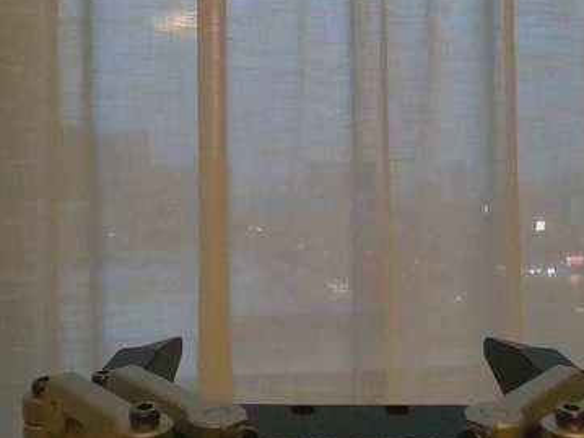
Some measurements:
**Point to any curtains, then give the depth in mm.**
(360, 85), 1122 mm

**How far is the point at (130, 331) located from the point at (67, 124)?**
approx. 378 mm

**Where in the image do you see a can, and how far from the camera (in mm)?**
not visible

